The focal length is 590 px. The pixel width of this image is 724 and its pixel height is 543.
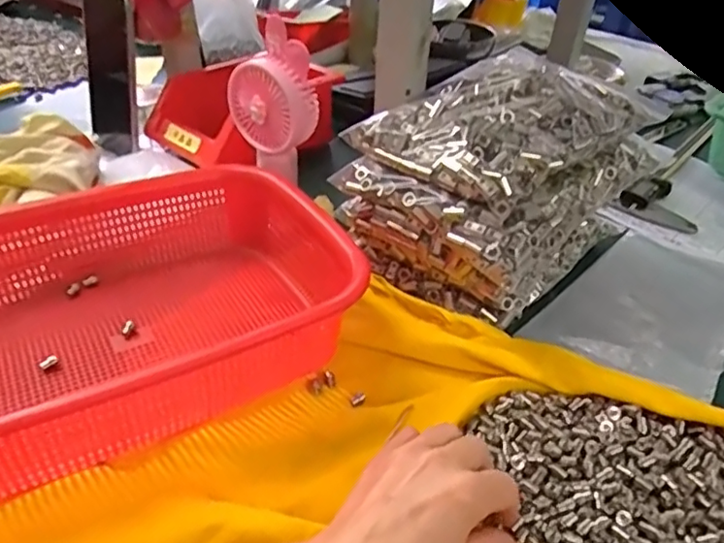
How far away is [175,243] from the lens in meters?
0.483

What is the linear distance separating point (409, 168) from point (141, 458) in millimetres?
252

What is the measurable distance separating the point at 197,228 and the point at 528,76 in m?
0.290

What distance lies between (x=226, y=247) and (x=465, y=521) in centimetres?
30.9

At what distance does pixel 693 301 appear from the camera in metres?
0.478

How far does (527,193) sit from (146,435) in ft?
0.921

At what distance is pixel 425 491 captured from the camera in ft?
0.866

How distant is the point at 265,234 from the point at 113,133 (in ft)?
1.037

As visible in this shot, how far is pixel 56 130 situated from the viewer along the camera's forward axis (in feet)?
1.656

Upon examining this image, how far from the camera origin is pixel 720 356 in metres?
0.427

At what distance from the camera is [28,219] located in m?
0.418

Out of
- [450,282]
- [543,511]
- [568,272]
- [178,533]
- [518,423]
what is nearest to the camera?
[178,533]

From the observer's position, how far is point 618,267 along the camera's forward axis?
512 mm

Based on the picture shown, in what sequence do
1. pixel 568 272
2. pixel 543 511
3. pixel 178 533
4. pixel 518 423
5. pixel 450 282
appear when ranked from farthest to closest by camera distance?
pixel 568 272
pixel 450 282
pixel 518 423
pixel 543 511
pixel 178 533

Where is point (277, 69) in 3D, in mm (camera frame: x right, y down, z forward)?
(-64, -153, 446)

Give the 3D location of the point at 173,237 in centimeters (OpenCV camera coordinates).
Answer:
(-15.5, -2.8, 48.1)

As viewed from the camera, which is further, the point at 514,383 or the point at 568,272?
the point at 568,272

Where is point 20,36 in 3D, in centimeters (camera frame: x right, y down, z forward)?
(-54.4, -37.5, 93.7)

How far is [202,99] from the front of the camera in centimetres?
64.8

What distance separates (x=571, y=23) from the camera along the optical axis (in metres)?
0.661

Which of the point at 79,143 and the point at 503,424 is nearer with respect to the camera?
the point at 503,424

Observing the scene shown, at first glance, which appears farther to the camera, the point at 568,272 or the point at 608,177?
the point at 568,272

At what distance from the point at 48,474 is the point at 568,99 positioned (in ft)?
1.370
